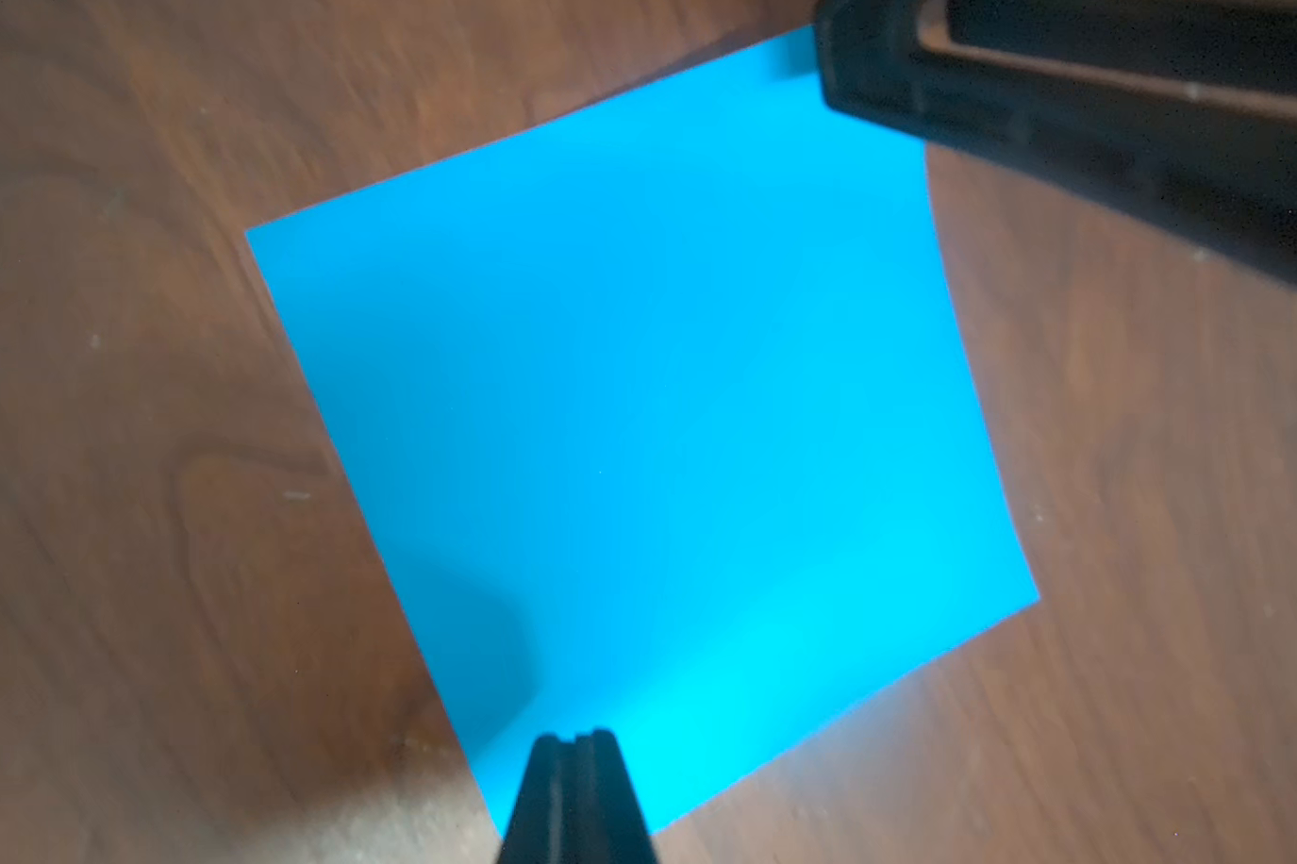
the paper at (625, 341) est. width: 11.6cm
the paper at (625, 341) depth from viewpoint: 11.0cm
